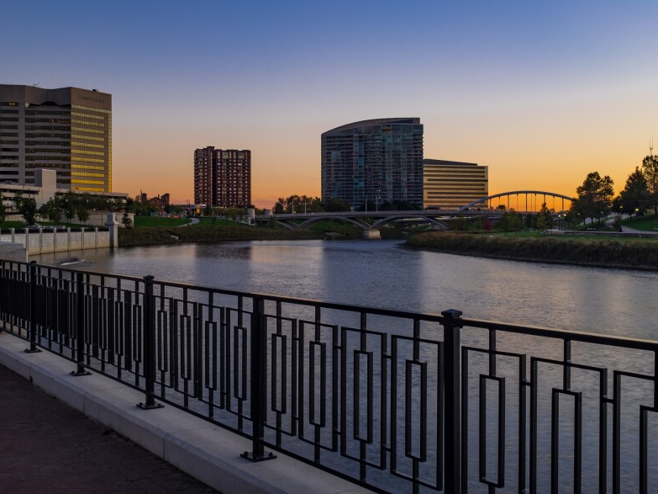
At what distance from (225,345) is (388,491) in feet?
7.06

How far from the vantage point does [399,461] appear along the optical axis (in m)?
8.35

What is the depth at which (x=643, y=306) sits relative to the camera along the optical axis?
2623cm

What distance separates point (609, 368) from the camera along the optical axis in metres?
13.5

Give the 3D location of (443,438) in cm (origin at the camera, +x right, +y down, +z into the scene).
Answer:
(70, 118, 404)

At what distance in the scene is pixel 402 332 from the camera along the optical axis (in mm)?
17334

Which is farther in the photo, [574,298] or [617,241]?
[617,241]

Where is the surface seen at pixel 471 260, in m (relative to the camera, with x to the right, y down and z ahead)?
(12.75, 1.21, 59.07)

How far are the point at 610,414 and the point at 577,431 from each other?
24.2 feet

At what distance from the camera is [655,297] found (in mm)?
29656

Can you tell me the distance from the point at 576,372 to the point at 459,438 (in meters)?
10.7

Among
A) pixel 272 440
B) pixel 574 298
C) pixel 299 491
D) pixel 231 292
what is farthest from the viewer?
pixel 574 298

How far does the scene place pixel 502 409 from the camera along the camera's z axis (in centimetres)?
343

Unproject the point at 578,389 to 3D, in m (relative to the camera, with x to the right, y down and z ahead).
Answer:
(4.42, 2.51, 11.65)

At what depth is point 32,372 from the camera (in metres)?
7.64

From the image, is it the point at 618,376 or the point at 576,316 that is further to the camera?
the point at 576,316

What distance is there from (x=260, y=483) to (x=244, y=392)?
974mm

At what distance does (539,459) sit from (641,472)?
5903 millimetres

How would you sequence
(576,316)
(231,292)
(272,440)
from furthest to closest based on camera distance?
(576,316), (272,440), (231,292)

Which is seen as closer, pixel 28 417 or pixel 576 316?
pixel 28 417

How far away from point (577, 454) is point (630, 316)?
22742 millimetres

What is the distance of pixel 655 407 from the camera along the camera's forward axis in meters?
2.81

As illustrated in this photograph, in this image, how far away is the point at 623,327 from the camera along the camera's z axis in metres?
21.1
